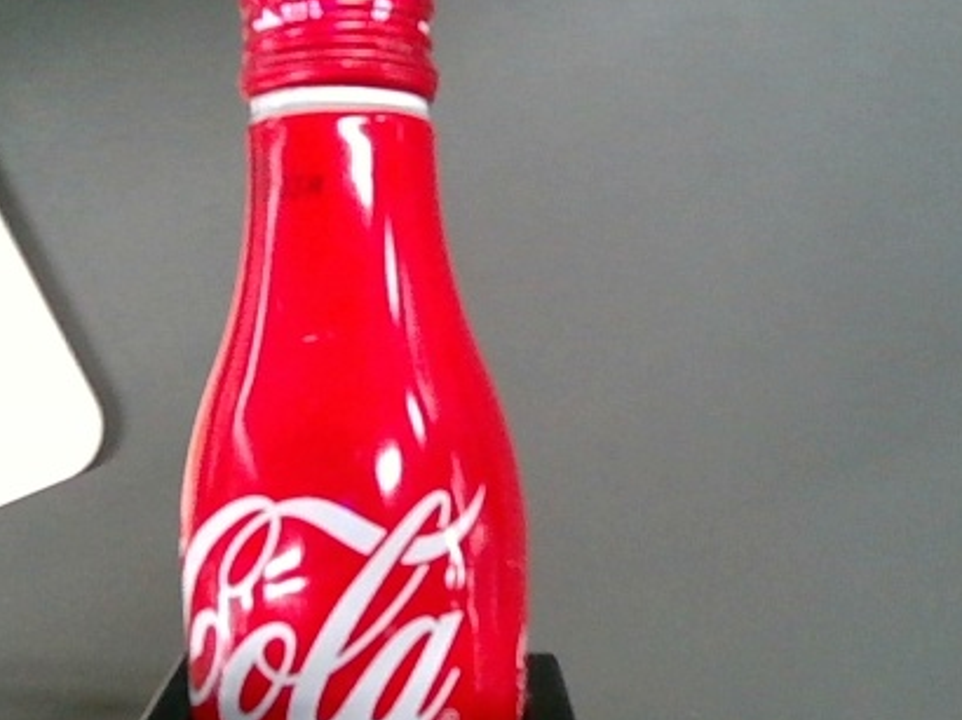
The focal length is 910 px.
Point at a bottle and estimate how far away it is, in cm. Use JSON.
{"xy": [353, 540], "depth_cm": 11.1}
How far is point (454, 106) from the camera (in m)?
0.469
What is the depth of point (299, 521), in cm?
11.2
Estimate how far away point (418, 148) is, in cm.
12.1
